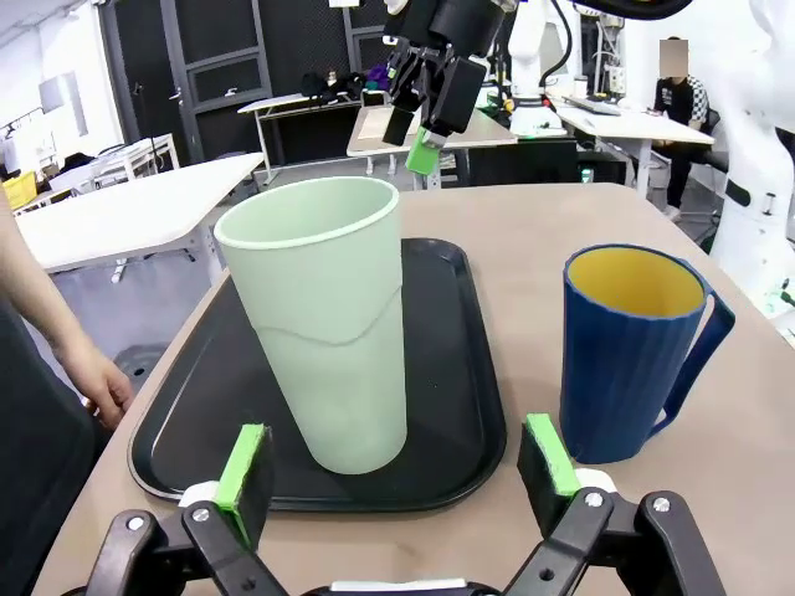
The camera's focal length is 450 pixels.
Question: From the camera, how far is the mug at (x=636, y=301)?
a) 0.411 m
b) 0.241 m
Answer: b) 0.241 m

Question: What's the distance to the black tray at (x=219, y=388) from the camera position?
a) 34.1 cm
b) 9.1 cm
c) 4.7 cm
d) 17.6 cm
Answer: a) 34.1 cm

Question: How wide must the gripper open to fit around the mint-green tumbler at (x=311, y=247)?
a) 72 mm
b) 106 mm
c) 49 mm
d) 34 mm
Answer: a) 72 mm

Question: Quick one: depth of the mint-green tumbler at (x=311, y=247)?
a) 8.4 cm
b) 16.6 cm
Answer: b) 16.6 cm

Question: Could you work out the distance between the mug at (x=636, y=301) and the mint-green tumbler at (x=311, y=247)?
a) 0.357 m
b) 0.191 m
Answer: b) 0.191 m

